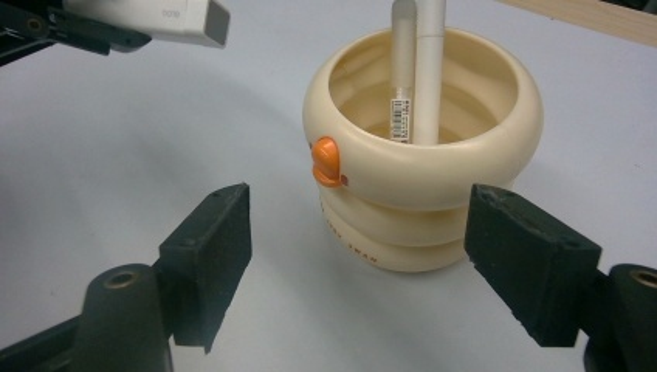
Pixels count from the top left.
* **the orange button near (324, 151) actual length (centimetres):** 2.0
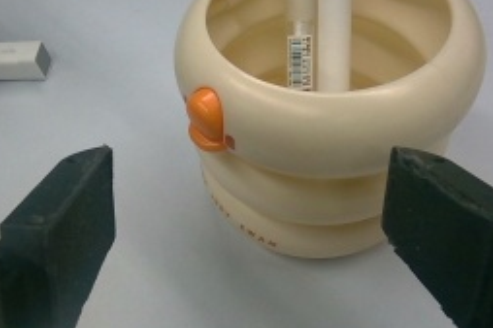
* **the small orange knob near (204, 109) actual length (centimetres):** 2.0
